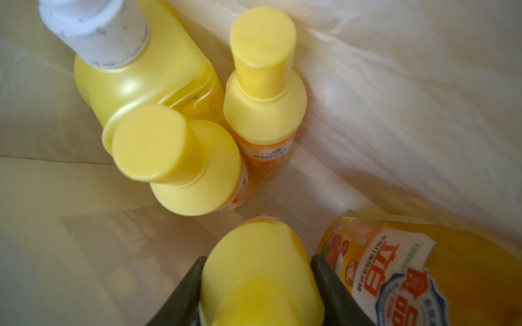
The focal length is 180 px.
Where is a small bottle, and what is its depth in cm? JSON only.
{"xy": [265, 95], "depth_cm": 9.0}
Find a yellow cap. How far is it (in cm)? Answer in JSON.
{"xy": [263, 38], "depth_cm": 7.3}
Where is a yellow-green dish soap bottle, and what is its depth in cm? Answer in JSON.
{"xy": [140, 62], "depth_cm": 9.2}
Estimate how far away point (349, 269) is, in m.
0.174
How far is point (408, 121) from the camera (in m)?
0.088
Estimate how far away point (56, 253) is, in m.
0.094
